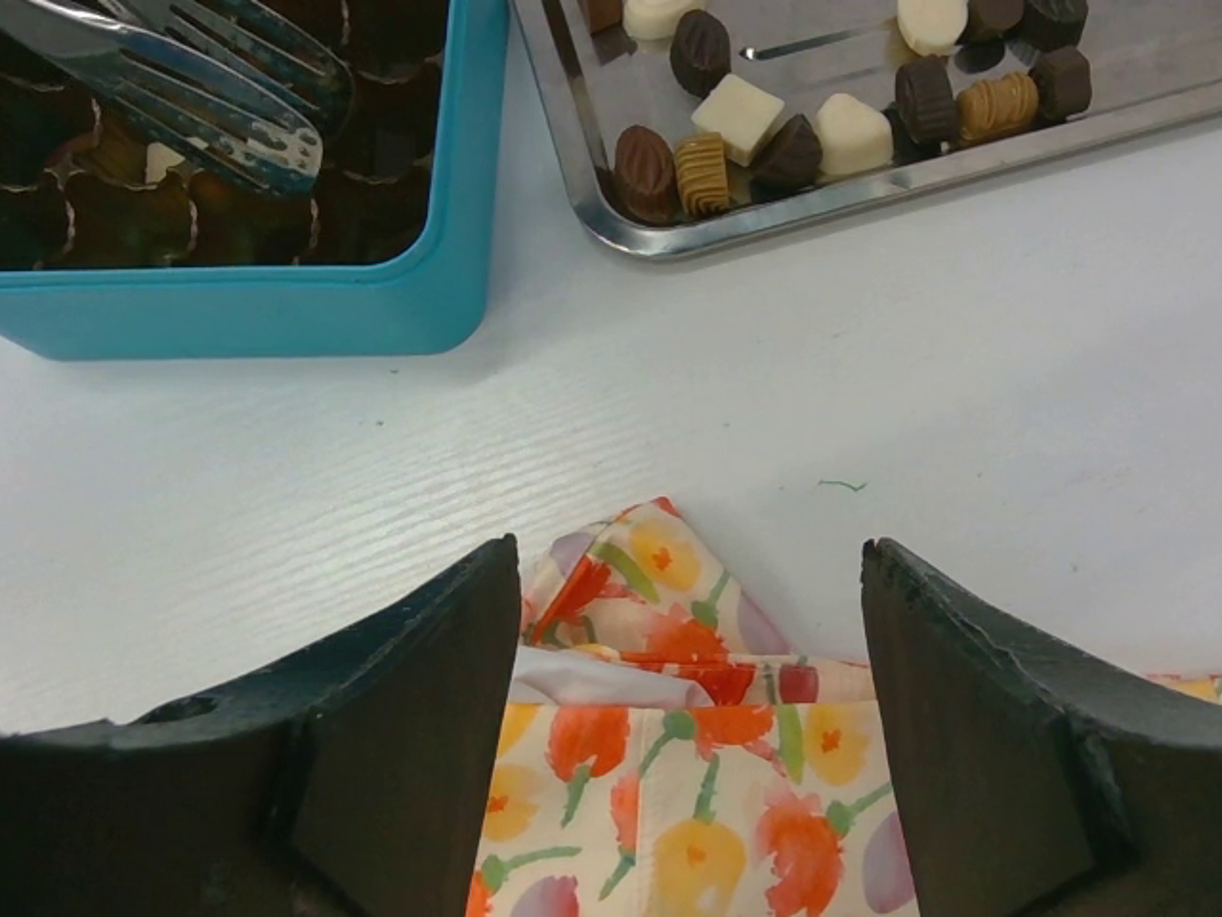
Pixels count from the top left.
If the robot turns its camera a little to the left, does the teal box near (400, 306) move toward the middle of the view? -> yes
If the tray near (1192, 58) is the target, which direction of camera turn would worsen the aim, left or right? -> left
